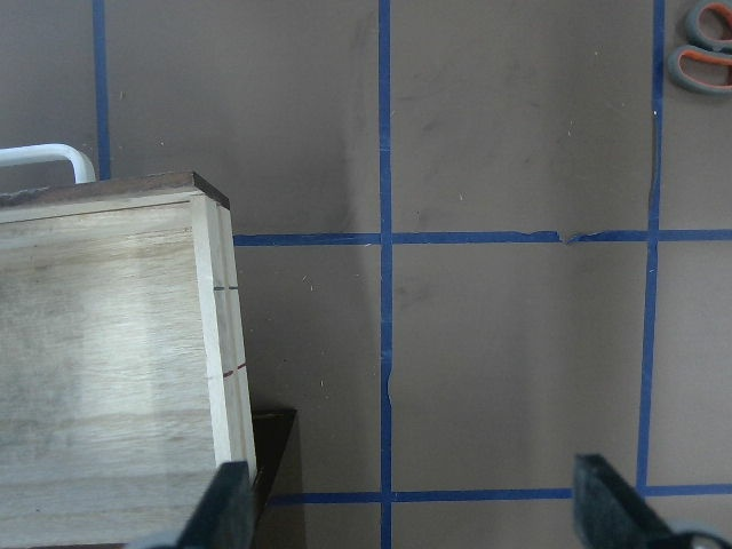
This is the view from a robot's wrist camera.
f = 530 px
Q1. Work out how far the surface at <114, 487> is from the camera's viewpoint. Round it.
A1. 14 inches

Q2. How far are the surface at <491, 427> and the surface at <384, 304> from each other? Round it.
A2. 6 inches

Q3. For this image, is the surface at <442, 438> less than 10 inches away from the camera?
A3. no

Q4. What's the depth to the surface at <493, 180>? Round it.
A4. 18 inches

